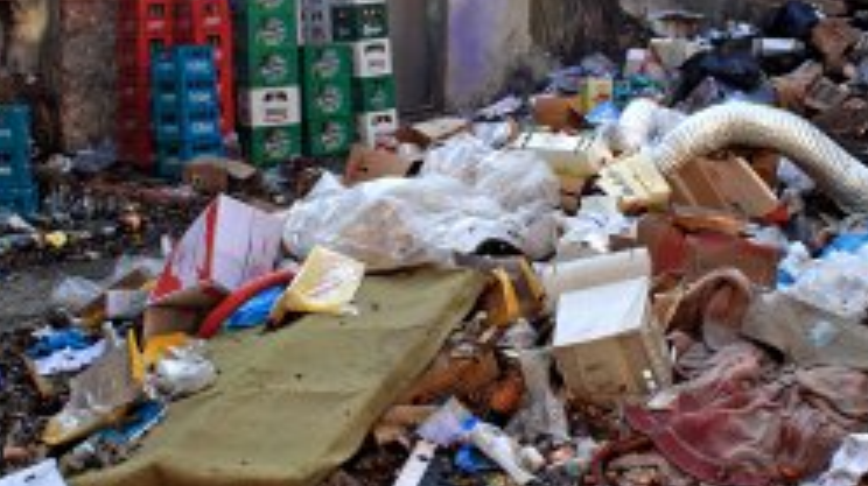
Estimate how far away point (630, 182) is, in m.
7.672
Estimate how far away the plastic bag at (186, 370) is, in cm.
539.8
